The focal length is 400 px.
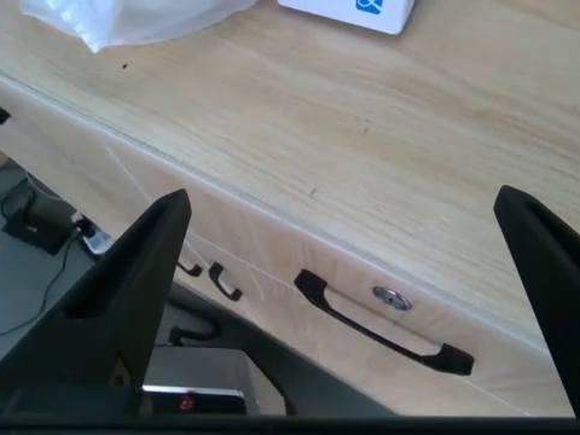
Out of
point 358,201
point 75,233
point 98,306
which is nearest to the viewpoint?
point 98,306

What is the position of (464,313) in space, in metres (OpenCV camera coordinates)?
(0.093, 0.051, 0.204)

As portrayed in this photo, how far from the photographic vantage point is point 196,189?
25.9 centimetres

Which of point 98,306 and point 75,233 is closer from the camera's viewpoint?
point 98,306

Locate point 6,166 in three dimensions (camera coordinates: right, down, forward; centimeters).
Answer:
(-93.8, -17.1, 136.1)

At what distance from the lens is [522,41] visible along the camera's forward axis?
277 mm

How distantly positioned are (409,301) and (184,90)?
0.681ft

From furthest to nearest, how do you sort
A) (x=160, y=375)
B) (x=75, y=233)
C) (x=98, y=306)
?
(x=75, y=233) > (x=160, y=375) > (x=98, y=306)

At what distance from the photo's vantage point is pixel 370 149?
24.7 centimetres

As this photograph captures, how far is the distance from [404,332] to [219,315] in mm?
865

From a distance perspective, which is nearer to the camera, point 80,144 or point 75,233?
point 80,144

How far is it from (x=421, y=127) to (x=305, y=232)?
10.5 cm

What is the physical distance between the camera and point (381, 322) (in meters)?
0.282

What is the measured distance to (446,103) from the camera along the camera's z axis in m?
0.258

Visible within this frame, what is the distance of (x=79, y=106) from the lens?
0.932 ft

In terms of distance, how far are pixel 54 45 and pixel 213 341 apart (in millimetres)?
879

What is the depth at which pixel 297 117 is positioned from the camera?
0.262 meters

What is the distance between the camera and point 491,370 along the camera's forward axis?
25.9 centimetres

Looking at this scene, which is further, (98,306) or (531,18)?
(531,18)

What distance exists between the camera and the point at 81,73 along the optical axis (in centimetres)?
29.7

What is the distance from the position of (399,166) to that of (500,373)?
0.156m

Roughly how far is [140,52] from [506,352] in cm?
32.1

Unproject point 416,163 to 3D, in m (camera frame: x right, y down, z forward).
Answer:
(0.079, -0.034, 0.239)
